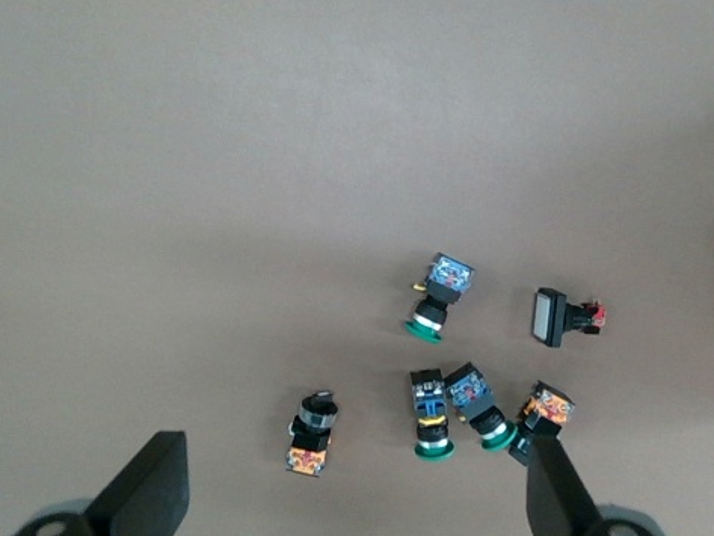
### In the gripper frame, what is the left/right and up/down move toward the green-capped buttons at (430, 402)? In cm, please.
4 cm to the right, 14 cm down

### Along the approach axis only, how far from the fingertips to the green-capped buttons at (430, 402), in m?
0.36 m

